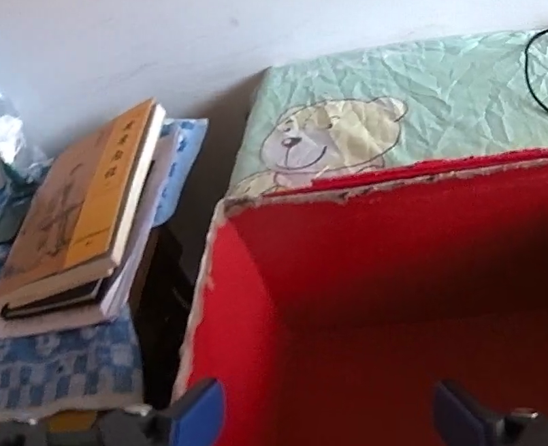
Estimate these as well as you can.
Looking through the camera, the surface at (36, 125) is about 761 mm away.
The distance from the camera to the surface at (150, 311) is 515 mm.
The distance from the camera to the surface at (304, 305) is 326 mm.
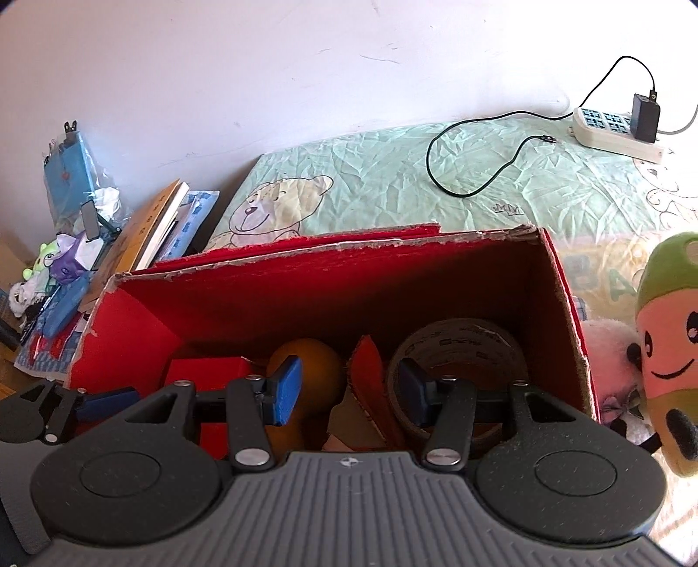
Looking through the camera, the surface at (326, 207) is about 407 mm away.
The distance from the camera to the surface at (462, 65) is 410 mm.
The distance from the camera to the surface at (315, 359) is 211 mm.
